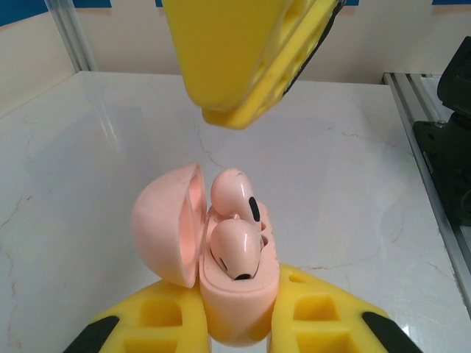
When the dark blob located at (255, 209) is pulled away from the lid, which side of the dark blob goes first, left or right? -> right
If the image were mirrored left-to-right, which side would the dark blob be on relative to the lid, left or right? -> left
